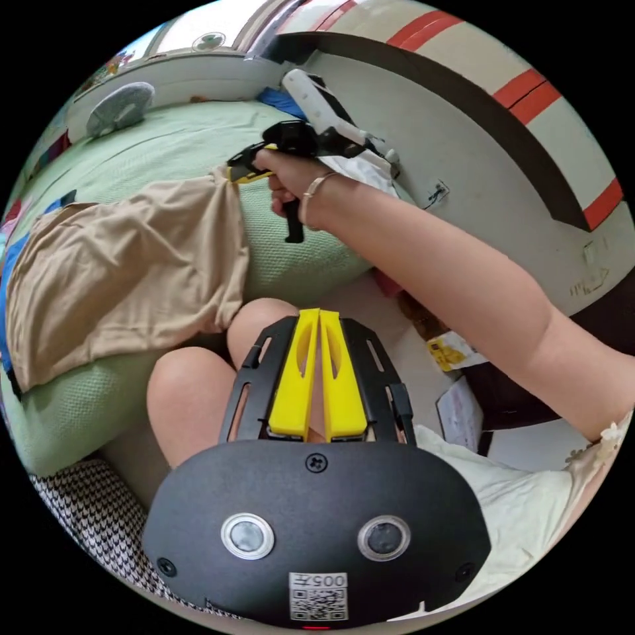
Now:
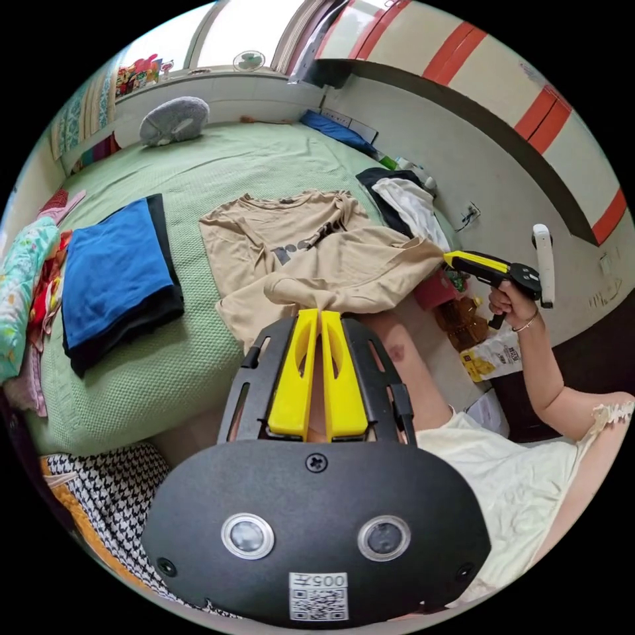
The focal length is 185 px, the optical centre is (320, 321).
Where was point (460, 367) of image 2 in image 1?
[428, 356]
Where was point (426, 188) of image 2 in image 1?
[388, 162]
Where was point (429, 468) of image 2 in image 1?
on the gripper
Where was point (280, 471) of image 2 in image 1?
on the gripper
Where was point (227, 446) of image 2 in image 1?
on the gripper
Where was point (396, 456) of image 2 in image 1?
on the gripper
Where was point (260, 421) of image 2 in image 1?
on the gripper
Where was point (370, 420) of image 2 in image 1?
on the gripper
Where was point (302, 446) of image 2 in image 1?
on the gripper
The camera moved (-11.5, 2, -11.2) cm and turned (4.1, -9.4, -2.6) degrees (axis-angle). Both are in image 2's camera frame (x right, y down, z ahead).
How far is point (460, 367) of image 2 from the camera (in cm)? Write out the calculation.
In image 1: (428, 356)
Lens distortion: too large to triangulate
Depth: about 113.7 cm
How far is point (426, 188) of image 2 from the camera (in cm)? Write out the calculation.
In image 1: (388, 162)
Lens distortion: too large to triangulate
Depth: about 78.0 cm
